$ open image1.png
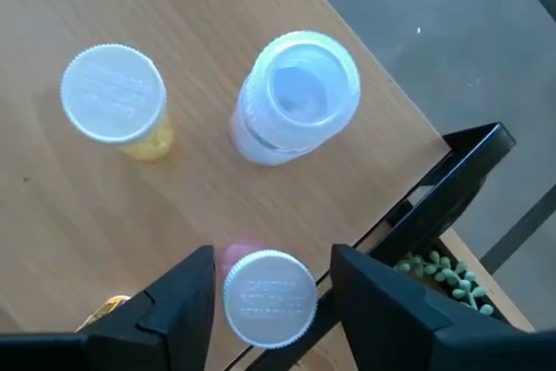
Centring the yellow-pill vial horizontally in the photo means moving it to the right.
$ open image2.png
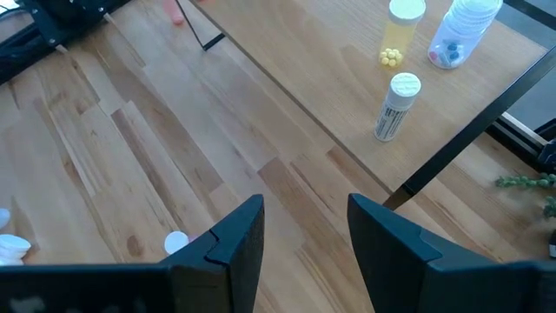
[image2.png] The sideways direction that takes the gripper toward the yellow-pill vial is right.
